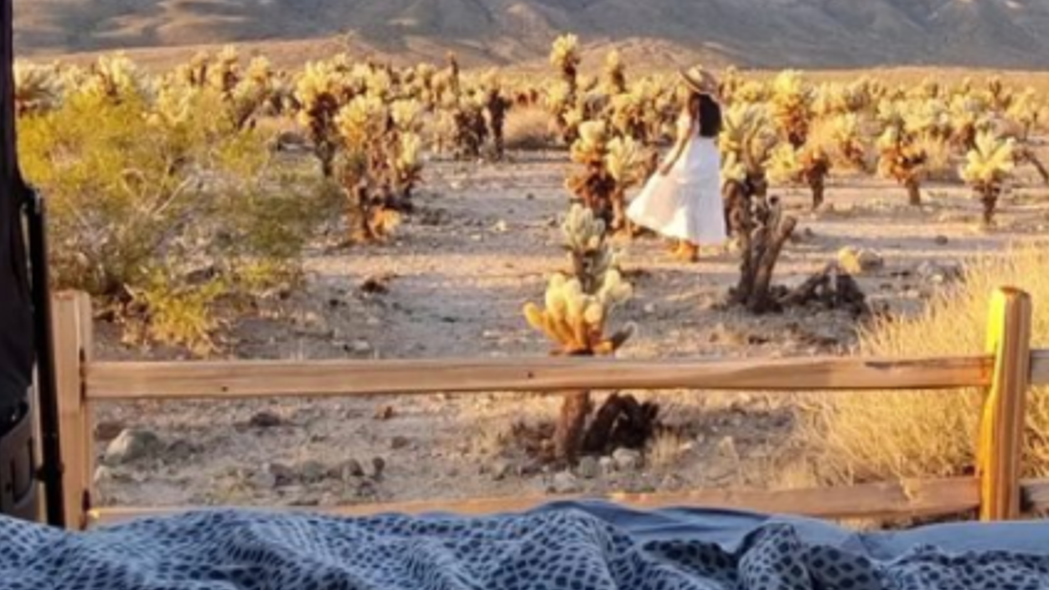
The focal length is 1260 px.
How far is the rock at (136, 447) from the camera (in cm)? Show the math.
Opposite edges: (102, 455), (162, 441)
Physical span ≈ 34.4 cm
Apparent span = √((162 − 102)² + (455 − 441)²) = 62 px
Depth = focal length × physical span / apparent span = 1260 × 34.4 / 62 = 699.1 cm
